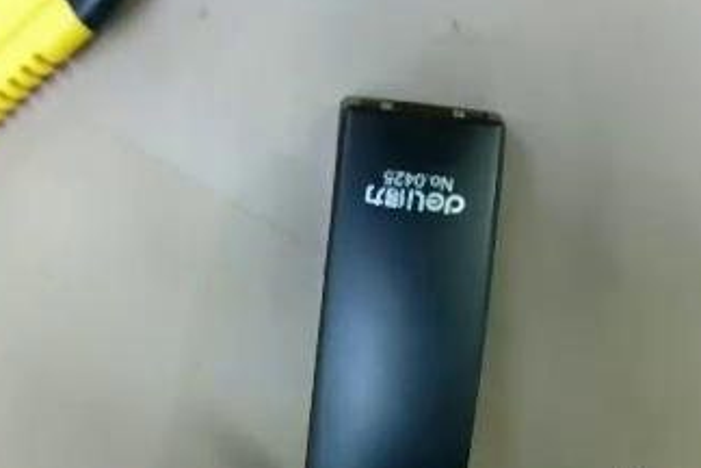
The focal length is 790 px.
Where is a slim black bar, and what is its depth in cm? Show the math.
Position in the image: (418, 178)
Edges: (313, 406), (472, 423)
Apparent span = √((472 - 313)² + (423 - 406)²) = 160 px
Physical span ≈ 2.6 cm
Depth = focal length × physical span / apparent span = 790 × 2.6 / 160 = 12.8 cm
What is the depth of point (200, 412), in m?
0.175
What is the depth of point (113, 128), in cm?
16.1
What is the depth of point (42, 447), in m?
0.181
